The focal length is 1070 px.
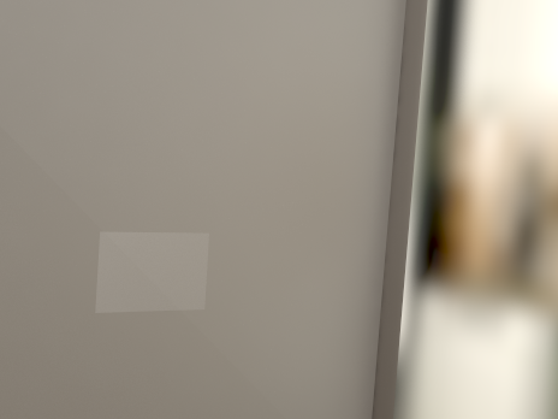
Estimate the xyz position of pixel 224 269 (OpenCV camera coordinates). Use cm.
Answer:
(-22, 23, 418)

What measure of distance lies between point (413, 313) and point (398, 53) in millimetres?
1093

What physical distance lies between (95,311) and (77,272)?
6.4 inches

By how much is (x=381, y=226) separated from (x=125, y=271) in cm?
122

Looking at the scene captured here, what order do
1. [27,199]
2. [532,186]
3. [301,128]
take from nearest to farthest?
[27,199]
[532,186]
[301,128]

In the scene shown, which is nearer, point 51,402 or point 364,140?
point 51,402

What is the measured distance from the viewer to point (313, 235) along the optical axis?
4.40 meters

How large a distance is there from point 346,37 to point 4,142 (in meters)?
1.54

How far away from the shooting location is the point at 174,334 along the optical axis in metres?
4.07

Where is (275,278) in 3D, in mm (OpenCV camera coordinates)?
(-15, 277, 4315)

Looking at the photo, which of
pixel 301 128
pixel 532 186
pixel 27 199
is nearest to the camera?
pixel 27 199

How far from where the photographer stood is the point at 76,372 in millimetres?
3850

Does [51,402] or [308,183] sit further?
[308,183]

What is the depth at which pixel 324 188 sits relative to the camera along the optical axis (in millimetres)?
4417

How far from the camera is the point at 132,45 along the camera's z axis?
3.87 metres

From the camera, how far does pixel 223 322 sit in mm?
4190

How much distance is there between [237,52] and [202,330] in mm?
1086

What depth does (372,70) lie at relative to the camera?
451 centimetres

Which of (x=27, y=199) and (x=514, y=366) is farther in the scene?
(x=514, y=366)

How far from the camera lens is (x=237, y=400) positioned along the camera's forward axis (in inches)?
168

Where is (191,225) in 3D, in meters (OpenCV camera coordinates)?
(-0.33, 0.06, 4.08)

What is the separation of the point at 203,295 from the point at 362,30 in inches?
50.9

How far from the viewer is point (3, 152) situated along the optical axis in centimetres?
362
